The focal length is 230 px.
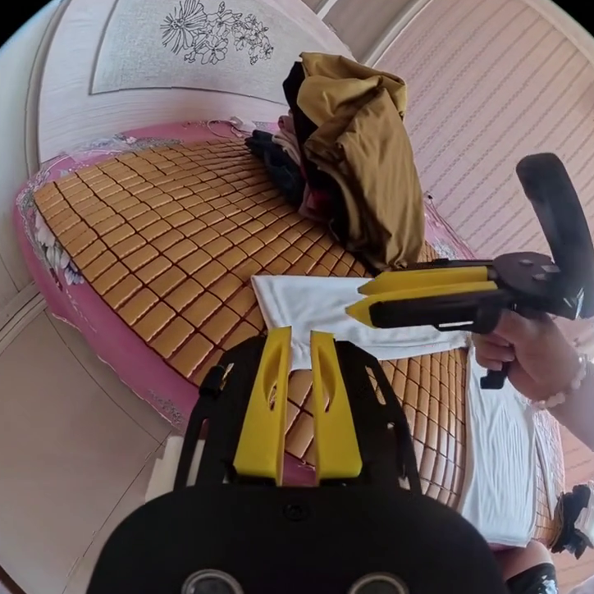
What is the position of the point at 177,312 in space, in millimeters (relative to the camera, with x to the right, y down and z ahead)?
(-122, 13, 219)

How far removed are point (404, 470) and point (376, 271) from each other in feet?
1.33

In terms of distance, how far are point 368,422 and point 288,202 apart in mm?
446

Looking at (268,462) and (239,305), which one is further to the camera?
(239,305)

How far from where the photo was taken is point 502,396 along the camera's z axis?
0.45m

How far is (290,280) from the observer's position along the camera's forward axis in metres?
0.30

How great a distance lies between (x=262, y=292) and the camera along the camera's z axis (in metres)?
0.27

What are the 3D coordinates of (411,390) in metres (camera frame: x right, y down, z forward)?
(0.172, 0.135, 0.301)

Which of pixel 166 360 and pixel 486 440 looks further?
pixel 486 440

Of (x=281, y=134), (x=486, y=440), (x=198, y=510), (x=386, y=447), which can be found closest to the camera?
(x=198, y=510)

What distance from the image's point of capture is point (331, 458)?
57mm

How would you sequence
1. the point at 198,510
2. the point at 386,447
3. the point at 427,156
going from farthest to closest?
the point at 427,156, the point at 386,447, the point at 198,510

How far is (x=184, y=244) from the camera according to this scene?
274mm

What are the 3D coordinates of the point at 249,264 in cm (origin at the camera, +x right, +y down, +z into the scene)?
(-6.2, -4.3, 30.1)

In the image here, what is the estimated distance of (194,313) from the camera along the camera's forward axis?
8.91 inches

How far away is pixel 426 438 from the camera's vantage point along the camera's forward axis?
256mm

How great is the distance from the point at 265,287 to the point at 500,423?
639mm

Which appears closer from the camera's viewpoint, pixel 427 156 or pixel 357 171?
pixel 357 171

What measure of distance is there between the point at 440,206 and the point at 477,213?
299 millimetres

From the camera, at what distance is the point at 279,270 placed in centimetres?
31.9

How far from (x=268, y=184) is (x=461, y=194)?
1609 millimetres

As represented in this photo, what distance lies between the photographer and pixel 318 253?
38.1 centimetres

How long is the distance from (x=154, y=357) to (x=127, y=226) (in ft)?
0.60
